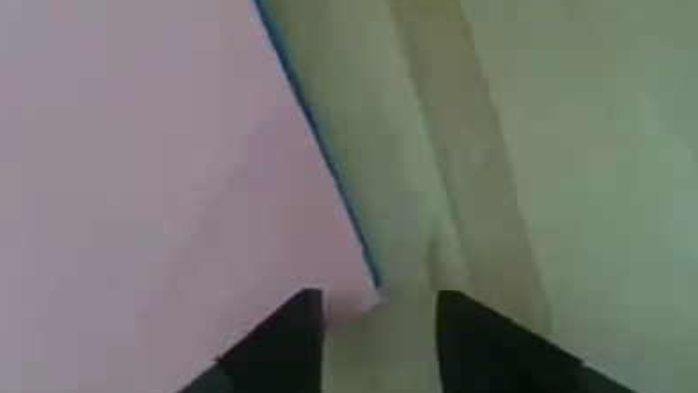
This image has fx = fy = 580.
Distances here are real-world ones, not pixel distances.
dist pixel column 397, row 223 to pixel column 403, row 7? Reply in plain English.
That's roughly 4.6 centimeters.
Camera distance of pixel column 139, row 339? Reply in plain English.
It's about 11.9 centimeters away.
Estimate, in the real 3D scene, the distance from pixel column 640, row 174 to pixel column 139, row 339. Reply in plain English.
roughly 10.5 centimeters
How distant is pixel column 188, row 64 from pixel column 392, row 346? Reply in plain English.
The distance is about 7.6 centimeters.
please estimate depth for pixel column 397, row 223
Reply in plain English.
Somewhere near 11.5 centimeters.
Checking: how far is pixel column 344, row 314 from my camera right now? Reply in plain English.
About 11.3 centimeters from the camera.
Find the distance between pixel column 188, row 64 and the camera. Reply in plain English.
Somewhere near 12.9 centimeters.
